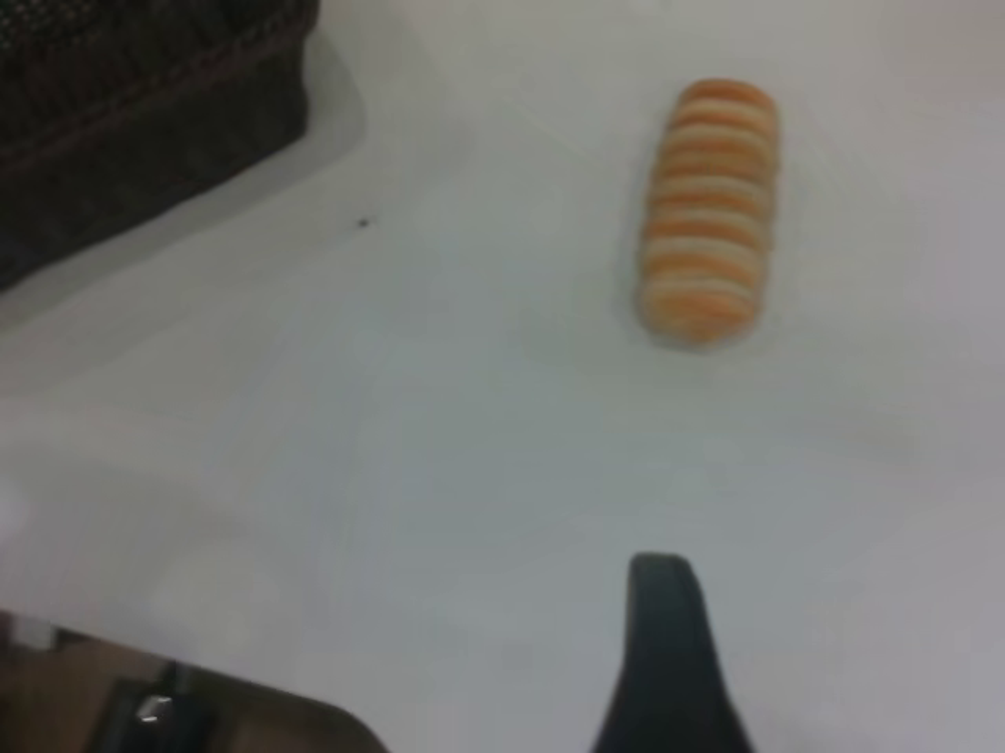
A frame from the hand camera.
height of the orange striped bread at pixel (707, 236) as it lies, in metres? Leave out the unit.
0.045
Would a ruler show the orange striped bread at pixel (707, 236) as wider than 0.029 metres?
yes
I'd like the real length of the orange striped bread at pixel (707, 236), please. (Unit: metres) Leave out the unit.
0.139
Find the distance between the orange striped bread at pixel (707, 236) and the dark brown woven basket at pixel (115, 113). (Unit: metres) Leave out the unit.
0.283
